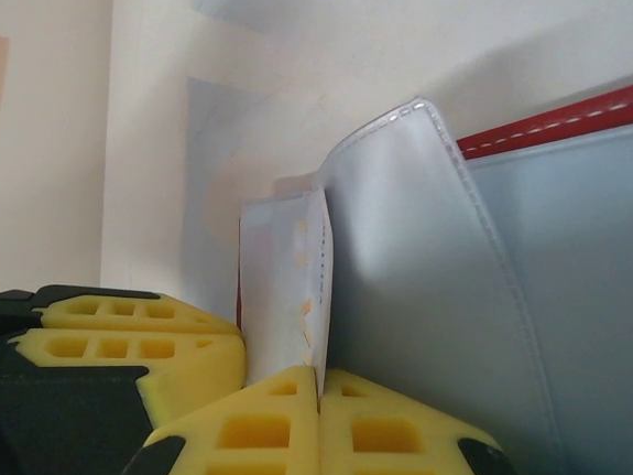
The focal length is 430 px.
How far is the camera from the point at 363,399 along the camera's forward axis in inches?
2.98

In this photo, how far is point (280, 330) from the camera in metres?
0.133

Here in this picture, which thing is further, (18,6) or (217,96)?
(18,6)

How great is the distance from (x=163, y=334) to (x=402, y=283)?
77mm

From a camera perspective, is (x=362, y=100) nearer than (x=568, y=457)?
No

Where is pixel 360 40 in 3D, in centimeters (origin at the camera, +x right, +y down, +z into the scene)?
(1.2, -5.4, 11.8)

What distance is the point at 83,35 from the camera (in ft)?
1.965

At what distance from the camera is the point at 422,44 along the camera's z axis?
98 millimetres

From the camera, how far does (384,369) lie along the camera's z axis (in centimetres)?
9.7

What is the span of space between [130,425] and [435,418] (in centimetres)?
7.9

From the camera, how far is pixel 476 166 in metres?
0.084

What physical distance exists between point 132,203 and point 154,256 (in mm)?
107

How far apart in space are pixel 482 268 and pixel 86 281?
63.9 cm

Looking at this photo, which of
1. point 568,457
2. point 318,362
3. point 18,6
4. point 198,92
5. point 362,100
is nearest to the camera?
point 568,457

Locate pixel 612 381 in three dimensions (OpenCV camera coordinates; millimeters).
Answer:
(44, 21, 63)

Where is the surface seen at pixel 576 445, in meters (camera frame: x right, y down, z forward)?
(0.040, 0.032, 0.067)

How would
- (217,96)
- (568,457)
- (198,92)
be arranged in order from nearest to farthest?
(568,457) → (217,96) → (198,92)

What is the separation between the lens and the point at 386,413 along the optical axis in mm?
71

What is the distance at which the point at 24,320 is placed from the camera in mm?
128

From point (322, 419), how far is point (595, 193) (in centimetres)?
5.5

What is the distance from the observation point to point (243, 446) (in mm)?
72

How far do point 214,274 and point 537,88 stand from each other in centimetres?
16.1
